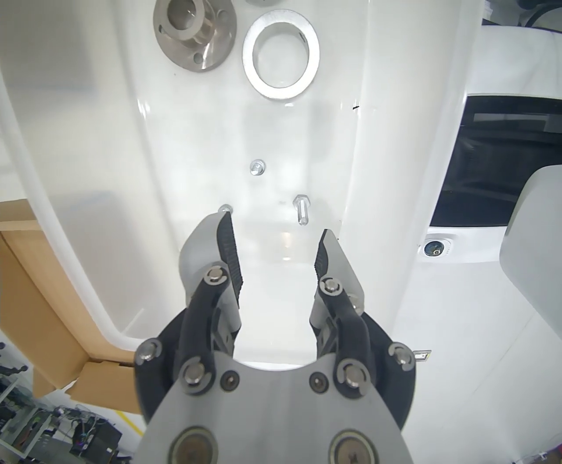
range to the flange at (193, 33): 4.8 inches
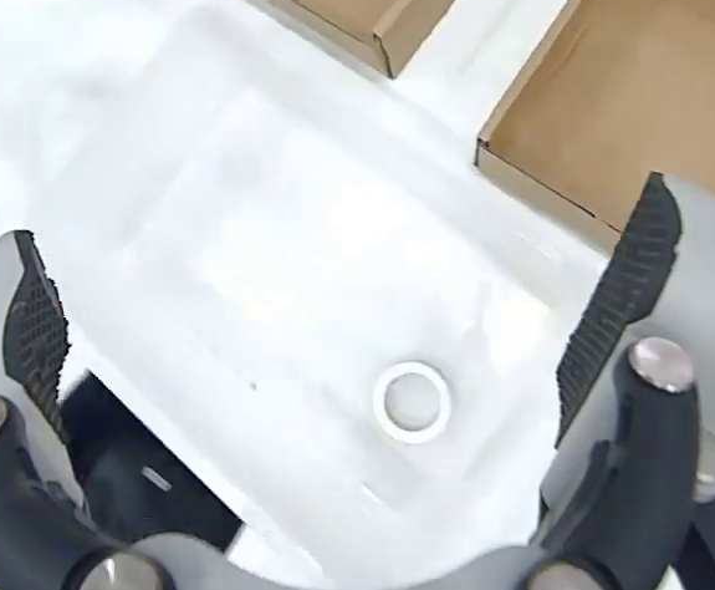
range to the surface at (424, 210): 15.9 inches
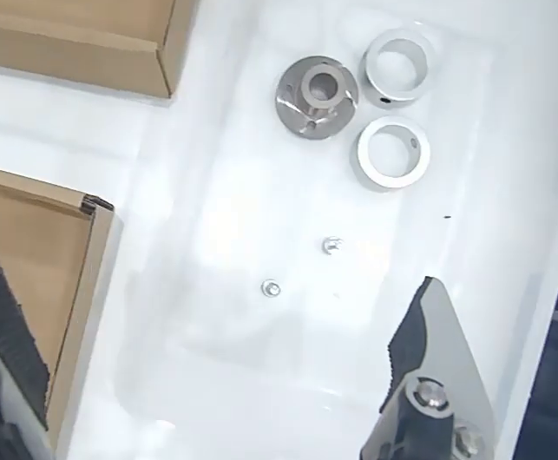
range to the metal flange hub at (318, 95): 11.6 inches
